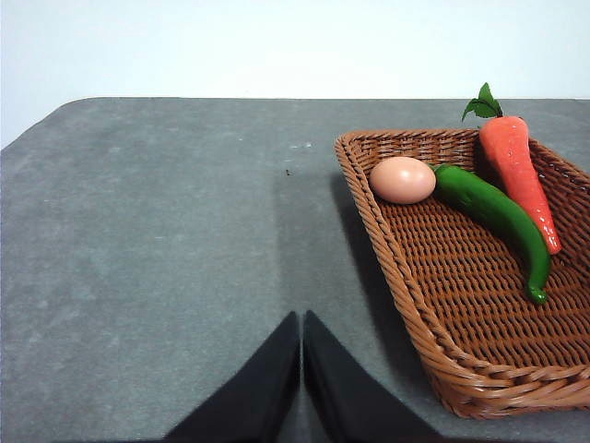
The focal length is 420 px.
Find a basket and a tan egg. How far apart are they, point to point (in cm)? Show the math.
Basket: pixel (461, 305), depth ~ 28.6 cm
Tan egg: pixel (403, 178), depth ~ 37.9 cm
Gap in the image plane ~ 9.7 cm
Depth gap = 37.9 - 28.6 = 9.3 cm
Distance = sqrt(gap in the image plane**2 + depth gap**2) = sqrt(9.7**2 + 9.3**2) = 13.4 cm
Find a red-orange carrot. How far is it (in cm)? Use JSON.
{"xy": [517, 174], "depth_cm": 36.6}
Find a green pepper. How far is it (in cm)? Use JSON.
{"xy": [498, 217], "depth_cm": 34.7}
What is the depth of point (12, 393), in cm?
23.4
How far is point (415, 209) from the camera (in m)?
0.39
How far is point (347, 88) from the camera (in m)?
0.72
